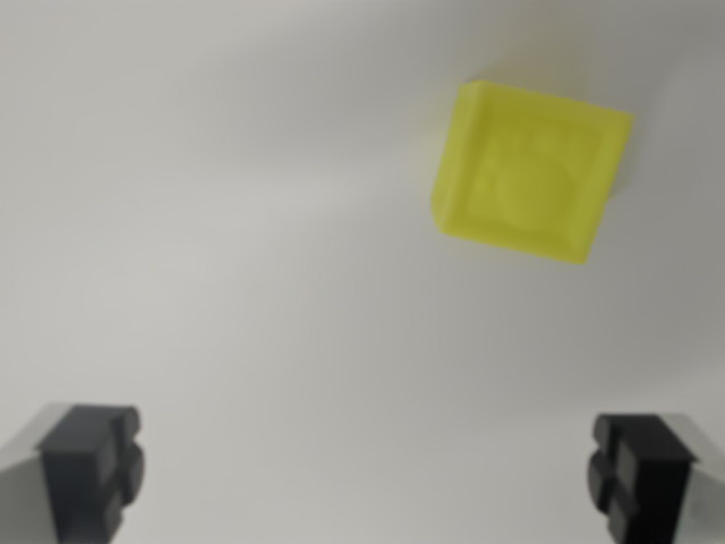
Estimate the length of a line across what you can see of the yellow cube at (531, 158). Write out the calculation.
Physical size ≈ 5.3 cm
Endpoints: (509, 248), (547, 95)
Size in pixels = √((547 − 509)² + (248 − 95)²) = 158 px
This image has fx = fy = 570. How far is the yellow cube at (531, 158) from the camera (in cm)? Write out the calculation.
Depth = focal length × physical size ÷ size in pixels = 570 × 5.3 ÷ 158 = 19.1 cm
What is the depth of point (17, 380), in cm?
28.2
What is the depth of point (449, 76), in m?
0.24
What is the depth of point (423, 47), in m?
0.24
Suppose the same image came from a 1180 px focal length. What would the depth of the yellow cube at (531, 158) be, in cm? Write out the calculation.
Depth = focal length × physical size ÷ size in pixels = 1180 × 5.3 ÷ 158 = 39.6 cm
